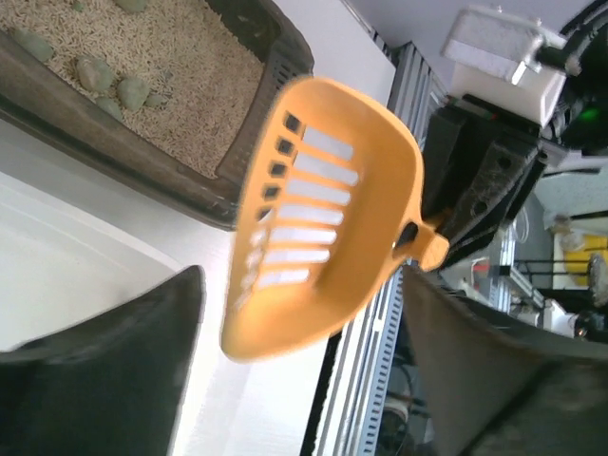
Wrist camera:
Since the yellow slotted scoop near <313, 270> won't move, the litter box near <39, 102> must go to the right in the image to meet it.
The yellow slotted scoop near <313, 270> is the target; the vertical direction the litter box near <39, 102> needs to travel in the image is down.
